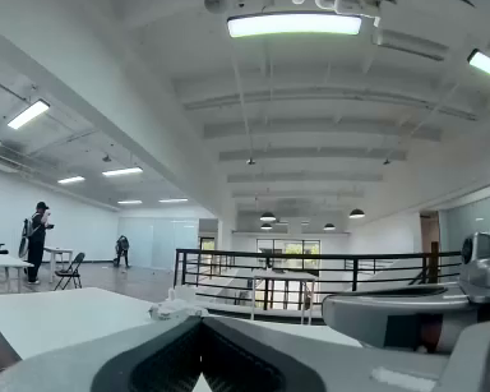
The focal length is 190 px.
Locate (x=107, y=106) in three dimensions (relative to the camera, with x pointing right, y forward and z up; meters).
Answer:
(-1.080, 1.297, 0.798)

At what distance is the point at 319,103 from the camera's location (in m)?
3.054

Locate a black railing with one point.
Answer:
[297,272]

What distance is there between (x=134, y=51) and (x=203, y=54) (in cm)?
78.7

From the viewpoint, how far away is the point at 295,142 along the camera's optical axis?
4.298 meters

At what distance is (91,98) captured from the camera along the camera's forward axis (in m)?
1.109

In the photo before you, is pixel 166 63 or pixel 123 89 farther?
pixel 166 63

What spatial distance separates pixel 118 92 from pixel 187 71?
1141 millimetres

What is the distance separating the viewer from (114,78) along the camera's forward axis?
4.425 ft

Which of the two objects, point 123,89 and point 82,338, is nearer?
point 82,338

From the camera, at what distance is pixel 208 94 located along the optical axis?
8.243 feet

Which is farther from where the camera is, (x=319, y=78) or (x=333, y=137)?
(x=333, y=137)

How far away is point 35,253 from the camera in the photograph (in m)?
2.118

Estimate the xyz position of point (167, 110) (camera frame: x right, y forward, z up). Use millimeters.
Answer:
(-950, 2323, 1152)

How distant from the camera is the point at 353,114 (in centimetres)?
319.4

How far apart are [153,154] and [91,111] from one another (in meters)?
0.878

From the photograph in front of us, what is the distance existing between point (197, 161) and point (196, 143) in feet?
1.048

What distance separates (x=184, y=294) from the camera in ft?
1.670
